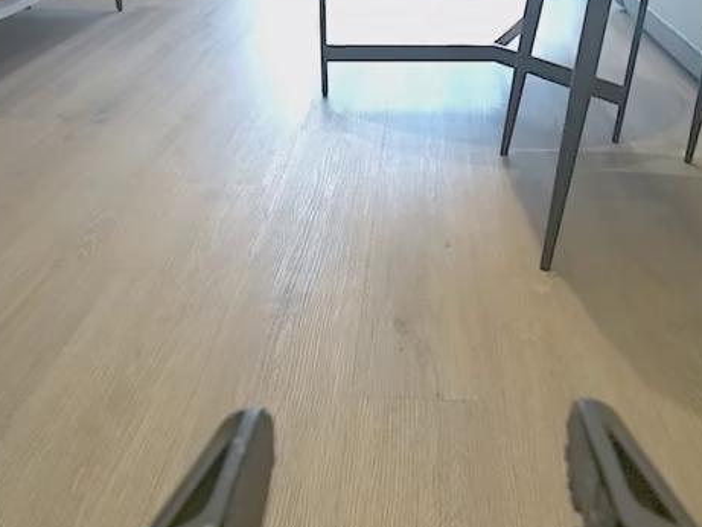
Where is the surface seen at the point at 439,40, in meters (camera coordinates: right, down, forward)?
(0.262, -0.656, 2.222)

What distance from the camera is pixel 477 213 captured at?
1.300 m

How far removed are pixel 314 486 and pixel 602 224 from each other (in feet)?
2.466

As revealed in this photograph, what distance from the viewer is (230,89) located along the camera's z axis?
6.258ft

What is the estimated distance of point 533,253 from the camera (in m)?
1.180

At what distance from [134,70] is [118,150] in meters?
0.542

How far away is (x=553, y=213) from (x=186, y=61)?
52.41 inches

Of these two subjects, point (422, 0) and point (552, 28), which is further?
point (422, 0)

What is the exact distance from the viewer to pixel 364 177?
1445 millimetres

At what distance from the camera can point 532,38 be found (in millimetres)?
1448

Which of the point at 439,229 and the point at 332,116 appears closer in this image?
the point at 439,229

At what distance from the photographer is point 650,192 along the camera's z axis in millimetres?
1369

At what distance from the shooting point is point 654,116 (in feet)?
5.672

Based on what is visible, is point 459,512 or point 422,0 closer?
point 459,512

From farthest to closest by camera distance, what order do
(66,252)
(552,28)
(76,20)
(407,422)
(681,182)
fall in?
1. (76,20)
2. (552,28)
3. (681,182)
4. (66,252)
5. (407,422)

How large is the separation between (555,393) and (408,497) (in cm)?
24.2

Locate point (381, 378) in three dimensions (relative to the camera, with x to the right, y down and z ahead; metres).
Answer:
(0.037, 0.142, 0.914)

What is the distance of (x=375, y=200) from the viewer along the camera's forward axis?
4.464 feet

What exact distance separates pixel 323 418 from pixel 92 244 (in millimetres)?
570

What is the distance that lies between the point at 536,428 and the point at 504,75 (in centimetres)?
139.1

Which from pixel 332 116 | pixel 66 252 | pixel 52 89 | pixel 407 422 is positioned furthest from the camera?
pixel 52 89

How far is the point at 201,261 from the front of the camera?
117.5 cm

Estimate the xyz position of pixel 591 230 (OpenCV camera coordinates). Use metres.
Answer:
(0.411, -0.059, 1.242)
